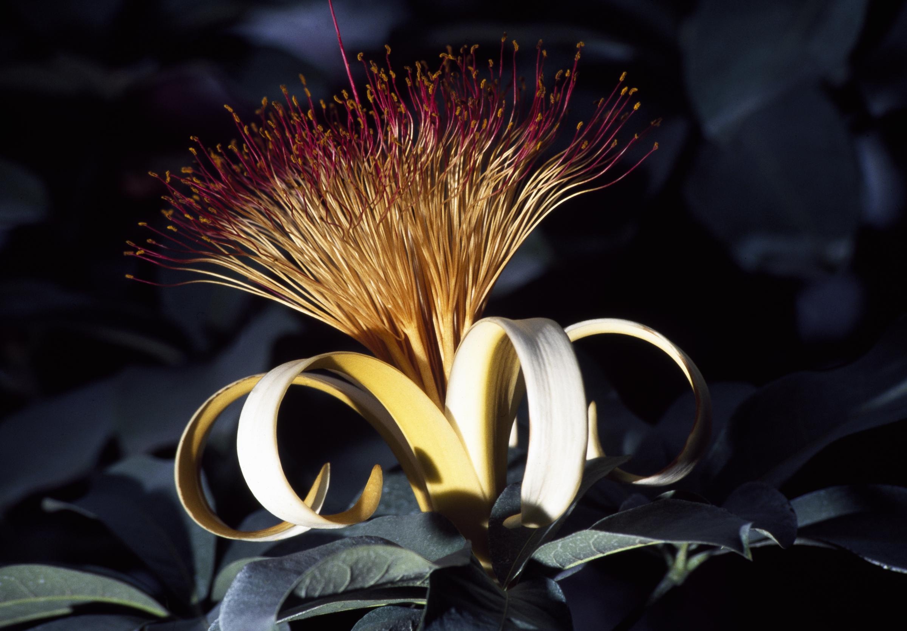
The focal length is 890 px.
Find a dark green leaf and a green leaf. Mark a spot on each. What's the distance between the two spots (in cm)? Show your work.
Dark green leaf: pixel (386, 528), depth: about 21.9 cm
Green leaf: pixel (649, 532), depth: about 19.0 cm
Offset across the image: about 5.9 cm
Depth offset = 21.9 - 19.0 = 2.9 cm
Distance = sqrt(offset across the image^2 + depth offset^2) = sqrt(5.9^2 + 2.9^2) = 6.6 cm
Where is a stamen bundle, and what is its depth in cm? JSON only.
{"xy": [388, 201], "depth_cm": 22.6}
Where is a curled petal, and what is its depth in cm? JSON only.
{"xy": [397, 428], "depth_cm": 22.6}
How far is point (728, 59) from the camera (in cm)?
31.0
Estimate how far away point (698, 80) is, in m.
0.314
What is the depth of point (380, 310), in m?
0.230
